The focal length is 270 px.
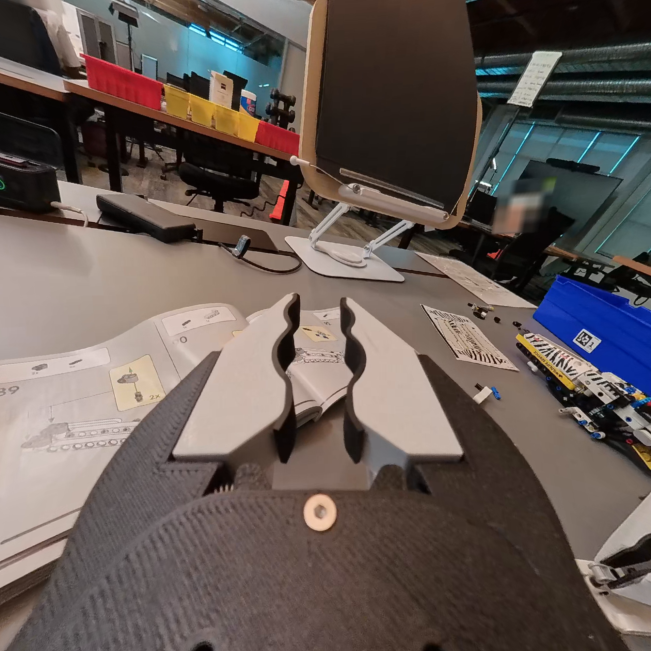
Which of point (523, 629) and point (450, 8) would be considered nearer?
point (523, 629)

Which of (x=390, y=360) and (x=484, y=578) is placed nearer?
(x=484, y=578)

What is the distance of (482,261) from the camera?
7.784ft

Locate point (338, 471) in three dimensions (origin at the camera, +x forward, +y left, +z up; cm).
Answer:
(18.9, -0.9, -10.1)

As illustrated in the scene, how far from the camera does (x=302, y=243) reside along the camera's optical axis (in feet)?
1.812

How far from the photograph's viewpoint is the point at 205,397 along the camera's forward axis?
0.077 meters

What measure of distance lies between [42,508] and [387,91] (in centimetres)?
52.4

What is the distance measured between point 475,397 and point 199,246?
41.1 cm

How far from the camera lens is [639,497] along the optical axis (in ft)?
0.850

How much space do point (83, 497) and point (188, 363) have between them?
8.8cm

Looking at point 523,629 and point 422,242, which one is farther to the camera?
point 422,242

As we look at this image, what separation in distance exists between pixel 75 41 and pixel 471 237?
11.929 feet

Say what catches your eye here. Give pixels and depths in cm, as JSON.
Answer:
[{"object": "open instruction booklet", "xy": [86, 374], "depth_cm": 18.1}, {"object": "blue bin", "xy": [599, 324], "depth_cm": 50.2}, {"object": "sticker sheet", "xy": [465, 338], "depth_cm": 43.4}, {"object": "white stand", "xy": [363, 267], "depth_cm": 54.8}, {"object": "partly built model", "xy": [582, 384], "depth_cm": 34.0}]

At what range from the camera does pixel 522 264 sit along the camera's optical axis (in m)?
2.368

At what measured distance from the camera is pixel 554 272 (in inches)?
169.73

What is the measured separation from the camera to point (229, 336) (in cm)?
21.7

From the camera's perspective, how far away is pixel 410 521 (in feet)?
0.161

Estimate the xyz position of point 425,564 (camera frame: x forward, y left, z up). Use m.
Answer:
(0.044, -0.016, -0.038)
